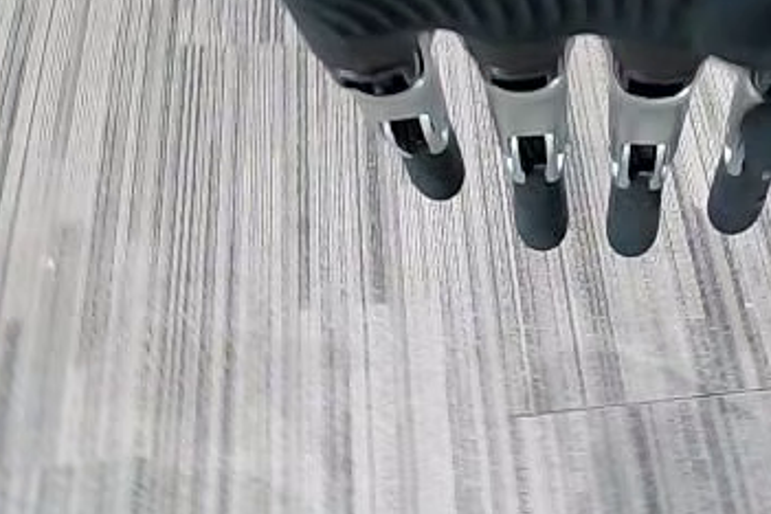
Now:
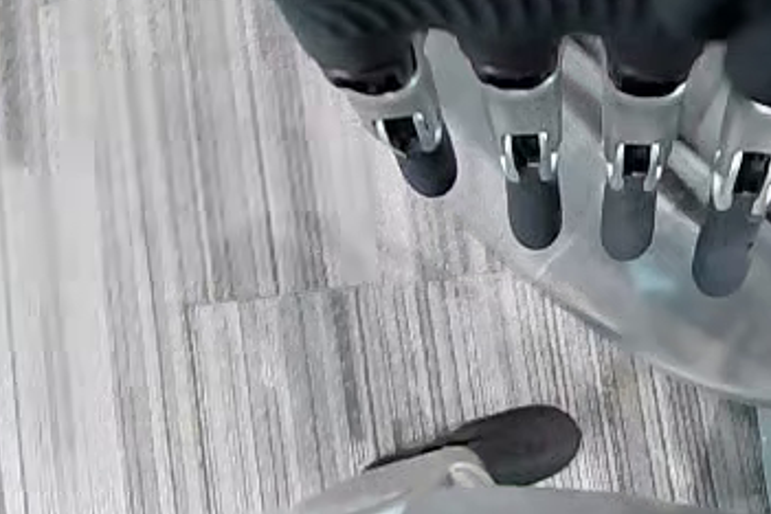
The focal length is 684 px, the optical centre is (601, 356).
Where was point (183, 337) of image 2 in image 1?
[510, 444]
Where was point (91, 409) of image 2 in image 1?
[430, 509]
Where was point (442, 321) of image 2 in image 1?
[725, 432]
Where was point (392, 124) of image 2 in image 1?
on the gripper
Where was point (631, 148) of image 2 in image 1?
on the gripper
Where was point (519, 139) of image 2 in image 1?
on the gripper
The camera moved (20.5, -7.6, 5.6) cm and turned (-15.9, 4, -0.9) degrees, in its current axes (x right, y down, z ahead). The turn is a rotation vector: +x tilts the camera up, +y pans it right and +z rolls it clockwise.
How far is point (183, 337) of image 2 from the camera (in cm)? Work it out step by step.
In image 1: (510, 444)
Lens distortion: small
Corrected for the turn = (510, 444) rotated by (15.9, -4, 0.9) degrees = (460, 251)
Shift in x = 460 - 183 = 277 px
Pixels from centre = 460 - 601 = -141 px
Depth = (focal length * move right - pixels from centre * move ahead) / shift = (684 * 20.5 - (-141) * 5.6) / 277 = (14022 - (-789.6)) / 277 = 14811.6 / 277 = 53.5 cm
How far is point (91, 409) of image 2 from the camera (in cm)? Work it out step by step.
In image 1: (430, 509)
Lens distortion: small
Corrected for the turn = (430, 509) rotated by (15.9, -4, 0.9) degrees = (382, 315)
Shift in x = 382 - 91 = 291 px
Pixels from centre = 382 - 601 = -219 px
Depth = (focal length * move right - pixels from centre * move ahead) / shift = (684 * 20.5 - (-219) * 5.6) / 291 = (14022 - (-1226.4)) / 291 = 15248.4 / 291 = 52.4 cm
